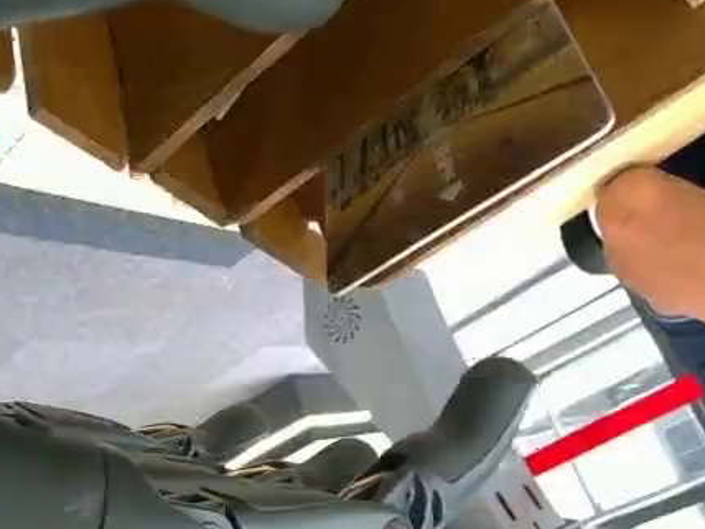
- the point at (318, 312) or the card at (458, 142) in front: card at (458, 142)
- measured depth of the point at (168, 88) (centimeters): 14.8
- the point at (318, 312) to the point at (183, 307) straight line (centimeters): 116.0
